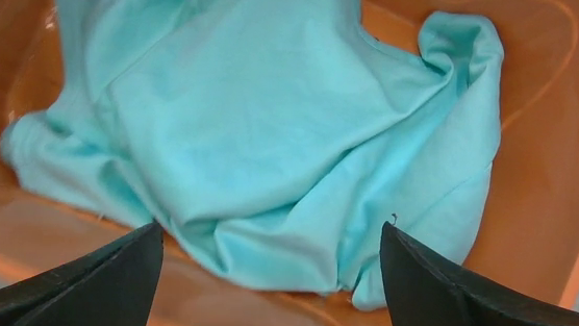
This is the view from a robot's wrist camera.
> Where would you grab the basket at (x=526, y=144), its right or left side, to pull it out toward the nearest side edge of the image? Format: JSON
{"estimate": "right"}
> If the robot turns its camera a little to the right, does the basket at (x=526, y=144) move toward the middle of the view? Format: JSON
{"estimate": "yes"}
